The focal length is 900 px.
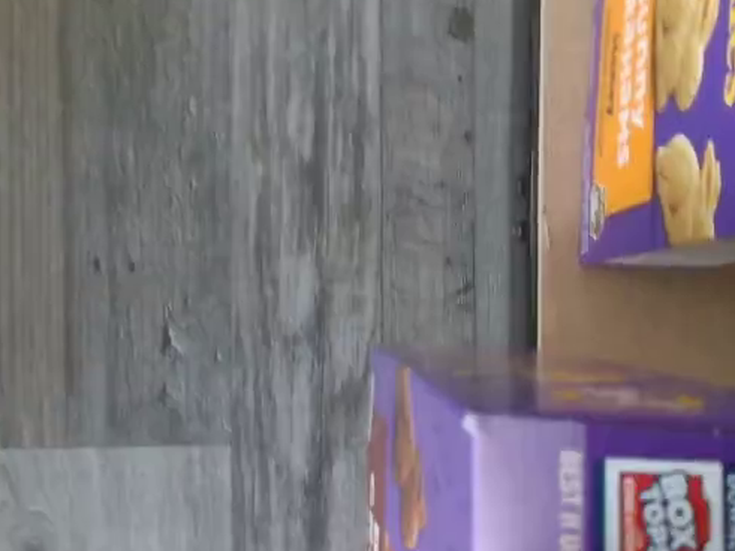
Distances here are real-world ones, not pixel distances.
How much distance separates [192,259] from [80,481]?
0.122m

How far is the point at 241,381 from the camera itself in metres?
0.444

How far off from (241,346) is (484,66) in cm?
18.5

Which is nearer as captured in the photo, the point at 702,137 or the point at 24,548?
the point at 702,137

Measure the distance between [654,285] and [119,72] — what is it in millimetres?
271

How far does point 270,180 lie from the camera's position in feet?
1.472

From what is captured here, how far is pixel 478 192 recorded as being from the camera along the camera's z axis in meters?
0.456

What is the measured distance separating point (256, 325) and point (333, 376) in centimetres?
4.6

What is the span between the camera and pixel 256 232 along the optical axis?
17.62 inches

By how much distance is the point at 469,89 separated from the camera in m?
0.457

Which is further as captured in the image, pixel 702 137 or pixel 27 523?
pixel 27 523

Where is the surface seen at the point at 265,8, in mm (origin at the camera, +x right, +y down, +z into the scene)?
(-50, -131, 452)

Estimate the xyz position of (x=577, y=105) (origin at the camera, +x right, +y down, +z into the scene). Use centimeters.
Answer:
(8.9, -7.2, 39.0)

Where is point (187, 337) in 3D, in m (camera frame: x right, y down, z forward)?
(-0.089, 0.031, 0.443)

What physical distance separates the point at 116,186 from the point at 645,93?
255 mm

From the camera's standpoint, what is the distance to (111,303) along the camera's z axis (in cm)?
44.2

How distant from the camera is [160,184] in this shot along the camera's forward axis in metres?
0.445

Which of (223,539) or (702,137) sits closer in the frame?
(702,137)

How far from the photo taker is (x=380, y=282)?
17.77 inches

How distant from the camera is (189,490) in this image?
44.1 cm

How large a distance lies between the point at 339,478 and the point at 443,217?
0.461 ft
